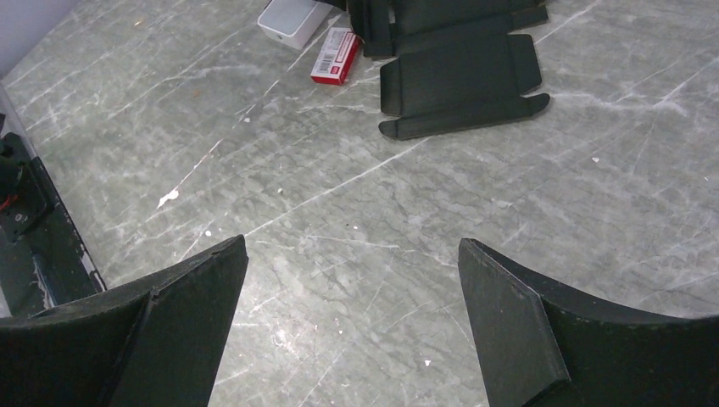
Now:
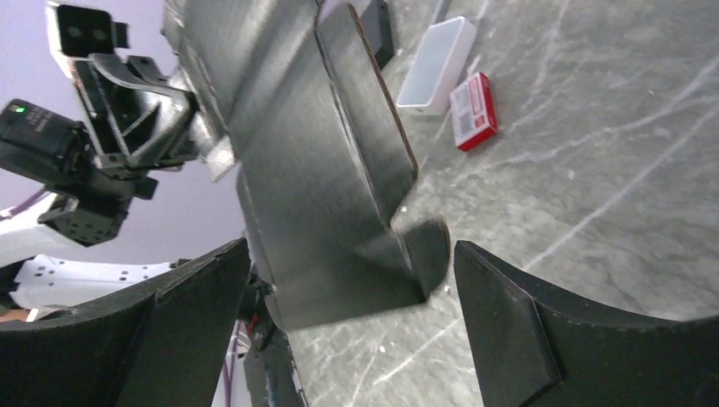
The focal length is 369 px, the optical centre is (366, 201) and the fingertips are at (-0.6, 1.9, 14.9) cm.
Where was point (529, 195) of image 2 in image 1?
[356, 135]
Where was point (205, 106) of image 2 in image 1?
out of view
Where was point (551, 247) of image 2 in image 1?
[364, 172]
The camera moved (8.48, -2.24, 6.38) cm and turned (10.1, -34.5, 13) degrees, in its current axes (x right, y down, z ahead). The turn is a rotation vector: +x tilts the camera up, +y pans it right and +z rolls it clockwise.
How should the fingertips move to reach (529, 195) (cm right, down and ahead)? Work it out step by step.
Match in image 1: (356, 135)
Lens distortion: small
With the camera's turn undone = (356, 135) rotated by (-10.1, 34.5, -13) degrees = (591, 172)
Parallax in x = 591 - 529 = 62 px
Pixels from centre = 591 - 366 = 225 px
Depth = (focal length * move right - pixels from centre * move ahead) / parallax = (369 * 8.48 - 225 * 6.38) / 62 = (3129.12 - 1435.5) / 62 = 1693.62 / 62 = 27.3 cm
Right of the camera ~ 12.2 cm
Down from the camera ~ -0.5 cm
From the fingertips = (right, down, depth) - fingertips = (12.2, -0.5, 27.3) - (-0.6, 1.9, 14.9) = (12.8, -2.4, 12.4) cm
Is that point where the fingertips would close? no
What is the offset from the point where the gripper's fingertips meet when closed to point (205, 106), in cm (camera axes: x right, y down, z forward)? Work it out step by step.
Match in image 1: out of view, so can't triangulate
Estimated depth ~ 23.6 cm
Right of the camera = (x - centre x) * depth / focal length = (205 - 366) * 23.6 / 369 = -10.3 cm
Down from the camera = (y - centre y) * depth / focal length = (106 - 201) * 23.6 / 369 = -6.1 cm
From the fingertips = (right, down, depth) - fingertips = (-10.3, -6.1, 23.6) - (-0.6, 1.9, 14.9) = (-9.7, -8.0, 8.7) cm
Is that point where the fingertips would close? no
